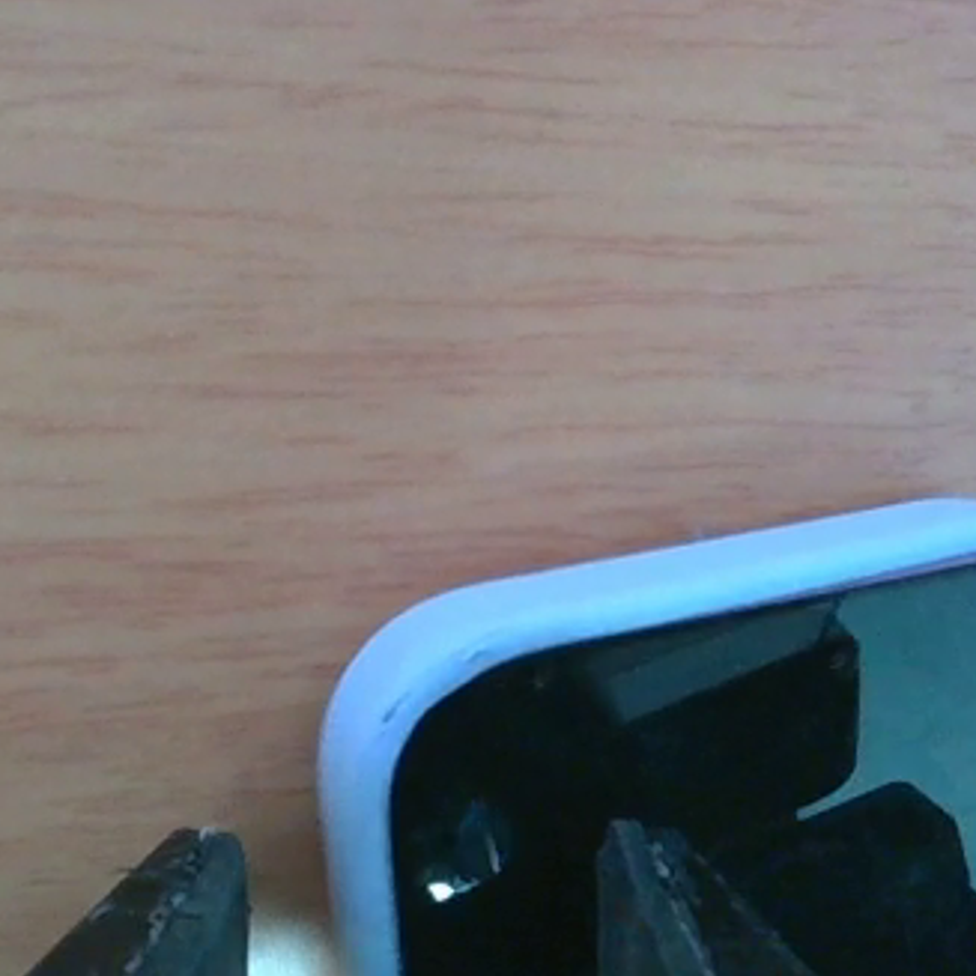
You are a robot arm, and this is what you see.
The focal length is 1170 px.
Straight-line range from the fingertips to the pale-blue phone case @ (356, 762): 1.5 cm.
